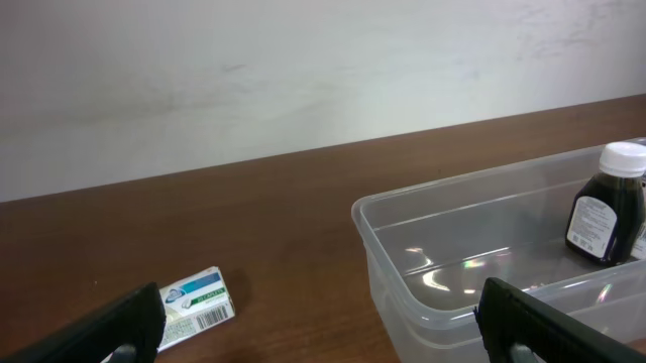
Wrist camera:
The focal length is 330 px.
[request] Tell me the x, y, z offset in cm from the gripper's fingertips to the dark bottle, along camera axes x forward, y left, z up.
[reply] [19.1, -25.1, 0.5]
